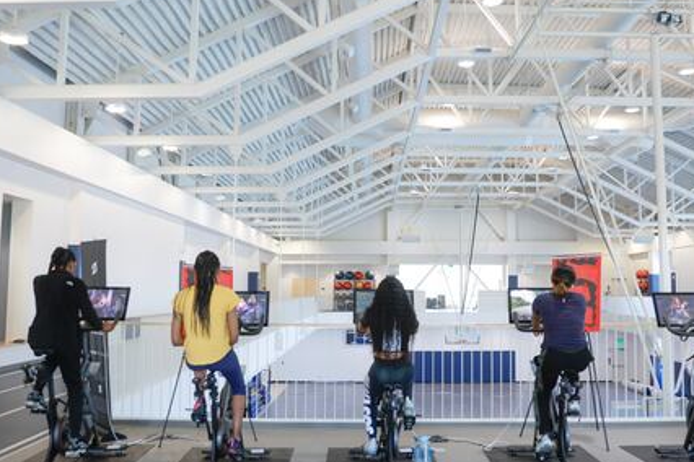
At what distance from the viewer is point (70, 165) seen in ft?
28.6

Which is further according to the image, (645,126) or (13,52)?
(645,126)

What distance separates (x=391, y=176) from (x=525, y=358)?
6.90 metres

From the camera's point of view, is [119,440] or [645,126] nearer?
[119,440]

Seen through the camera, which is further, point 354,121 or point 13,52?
point 354,121

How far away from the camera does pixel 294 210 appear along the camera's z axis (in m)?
19.8

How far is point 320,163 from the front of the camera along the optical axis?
19340mm

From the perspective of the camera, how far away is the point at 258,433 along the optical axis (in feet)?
18.0

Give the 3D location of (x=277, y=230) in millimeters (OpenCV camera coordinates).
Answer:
(-2601, -34, 23847)

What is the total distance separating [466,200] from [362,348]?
8149 mm

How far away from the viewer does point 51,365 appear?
157 inches

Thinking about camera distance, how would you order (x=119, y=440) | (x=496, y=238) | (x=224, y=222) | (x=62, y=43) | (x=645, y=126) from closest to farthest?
(x=119, y=440), (x=62, y=43), (x=645, y=126), (x=224, y=222), (x=496, y=238)

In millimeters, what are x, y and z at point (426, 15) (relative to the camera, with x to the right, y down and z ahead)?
(1165, -3173, 9173)

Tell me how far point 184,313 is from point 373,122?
23.1ft

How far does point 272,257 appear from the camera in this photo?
26.1m

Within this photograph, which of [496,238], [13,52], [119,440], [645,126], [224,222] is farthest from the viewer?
[496,238]

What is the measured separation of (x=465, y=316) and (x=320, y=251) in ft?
31.2

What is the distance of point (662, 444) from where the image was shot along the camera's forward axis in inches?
197

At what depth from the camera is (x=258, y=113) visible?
12877 millimetres

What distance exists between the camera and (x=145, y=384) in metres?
6.41

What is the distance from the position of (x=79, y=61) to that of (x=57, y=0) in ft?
13.4

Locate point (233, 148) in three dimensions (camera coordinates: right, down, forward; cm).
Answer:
(-196, -143, 1097)

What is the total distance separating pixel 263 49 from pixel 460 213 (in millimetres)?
17515
